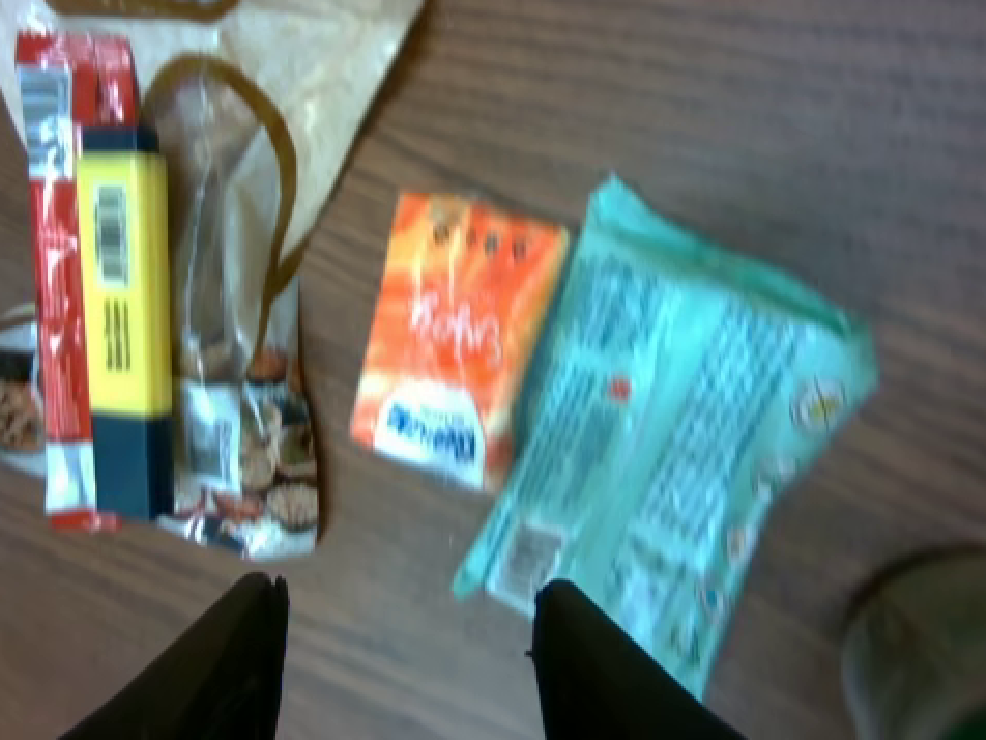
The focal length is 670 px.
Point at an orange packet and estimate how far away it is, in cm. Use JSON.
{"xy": [452, 336], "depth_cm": 18.5}
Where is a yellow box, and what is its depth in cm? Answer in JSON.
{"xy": [121, 305], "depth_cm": 19.4}
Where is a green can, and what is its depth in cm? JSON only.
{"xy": [960, 658], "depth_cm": 13.4}
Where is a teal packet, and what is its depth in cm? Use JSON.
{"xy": [670, 450], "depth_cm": 16.8}
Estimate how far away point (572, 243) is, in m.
0.194
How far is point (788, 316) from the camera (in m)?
0.148
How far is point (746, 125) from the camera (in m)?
0.174
